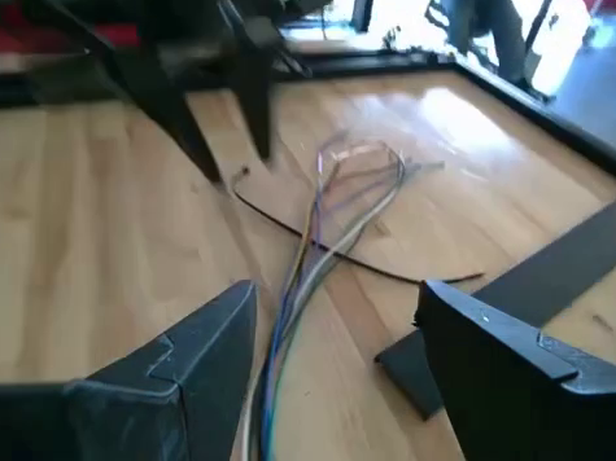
Should you shift left or right to be lined up with the thin black strip seen at (540, 286)?
Answer: right
How far forward along the gripper's pointing direction does the thin black strip seen at (540, 286) sit relative to the gripper's fingertips?
Answer: approx. 0.225m
